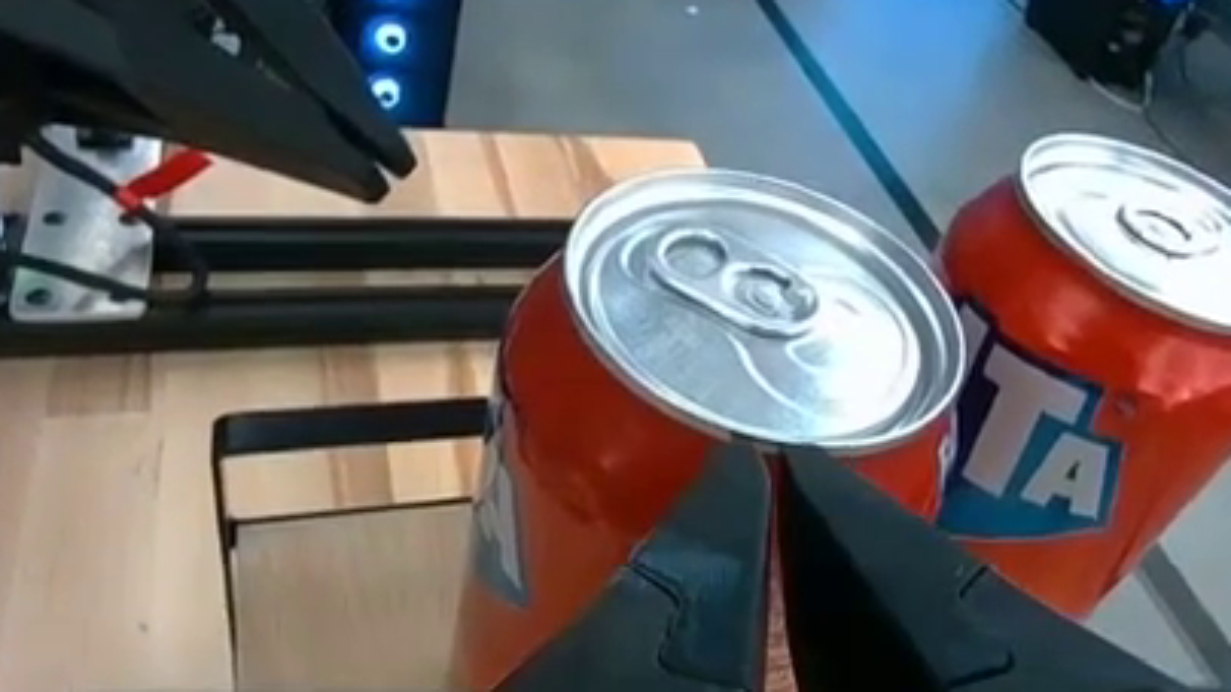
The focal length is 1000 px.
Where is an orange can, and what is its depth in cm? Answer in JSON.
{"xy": [1125, 281], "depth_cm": 15.6}
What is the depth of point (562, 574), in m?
0.128
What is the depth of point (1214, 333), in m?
0.156
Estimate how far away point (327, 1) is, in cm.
173.7
